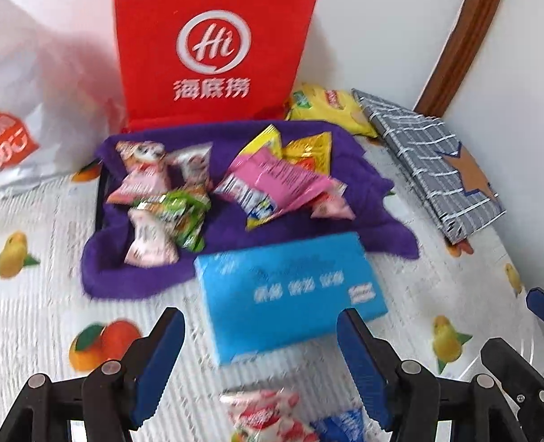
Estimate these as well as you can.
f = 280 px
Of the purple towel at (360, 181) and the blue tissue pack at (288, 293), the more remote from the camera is the purple towel.
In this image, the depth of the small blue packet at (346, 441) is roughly 17.1 centimetres.
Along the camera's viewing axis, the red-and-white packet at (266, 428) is 16.9 centimetres out.
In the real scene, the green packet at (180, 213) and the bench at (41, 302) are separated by 18.5 centimetres, point to point.
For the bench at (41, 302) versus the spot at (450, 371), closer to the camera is the bench at (41, 302).
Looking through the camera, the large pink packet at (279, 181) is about 27.4 centimetres away.
